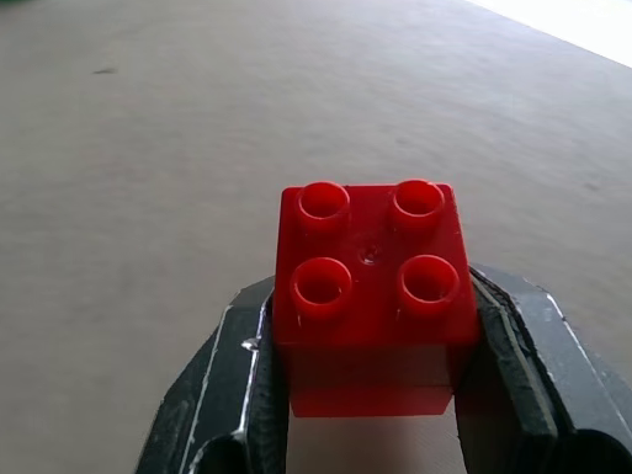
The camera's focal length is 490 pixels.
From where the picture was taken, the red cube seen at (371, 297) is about seven centimetres away.
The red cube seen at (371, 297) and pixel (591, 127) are thirteen centimetres apart.
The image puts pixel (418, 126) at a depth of seventeen centimetres.
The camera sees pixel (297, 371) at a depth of eight centimetres.
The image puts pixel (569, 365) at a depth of six centimetres.
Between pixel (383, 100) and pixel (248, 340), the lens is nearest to pixel (248, 340).
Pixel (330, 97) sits nineteen centimetres from the camera.
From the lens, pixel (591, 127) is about seventeen centimetres away.
